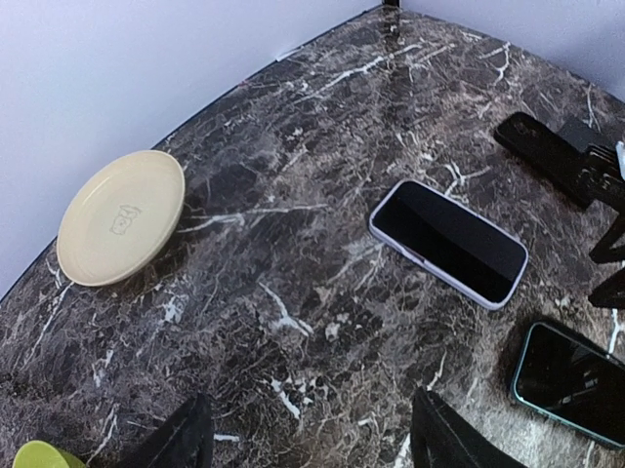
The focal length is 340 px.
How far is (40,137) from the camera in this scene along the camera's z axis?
34.3 cm

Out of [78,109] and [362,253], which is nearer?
[362,253]

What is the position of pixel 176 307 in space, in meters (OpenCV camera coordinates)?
(-0.129, 0.072, 0.314)

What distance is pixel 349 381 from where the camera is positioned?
0.830 ft

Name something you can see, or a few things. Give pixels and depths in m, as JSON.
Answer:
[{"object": "lavender phone case", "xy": [447, 242], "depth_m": 0.290}, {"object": "cream plate", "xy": [122, 216], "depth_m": 0.386}]

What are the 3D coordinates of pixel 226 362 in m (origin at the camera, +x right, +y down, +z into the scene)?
(-0.070, 0.112, 0.278)

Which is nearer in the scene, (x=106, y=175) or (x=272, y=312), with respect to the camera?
(x=272, y=312)

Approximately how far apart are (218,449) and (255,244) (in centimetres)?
20.1

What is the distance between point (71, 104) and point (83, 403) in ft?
1.23

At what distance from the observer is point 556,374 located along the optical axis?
0.20 meters

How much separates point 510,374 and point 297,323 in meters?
0.19

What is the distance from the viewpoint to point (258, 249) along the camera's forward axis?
1.096 ft

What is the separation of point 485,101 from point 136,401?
0.56 m

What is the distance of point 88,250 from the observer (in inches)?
14.40

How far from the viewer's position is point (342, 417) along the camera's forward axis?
23.8 cm

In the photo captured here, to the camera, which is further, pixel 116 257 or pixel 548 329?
pixel 116 257

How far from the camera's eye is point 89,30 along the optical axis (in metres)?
0.31

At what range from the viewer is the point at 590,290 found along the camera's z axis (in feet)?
0.80
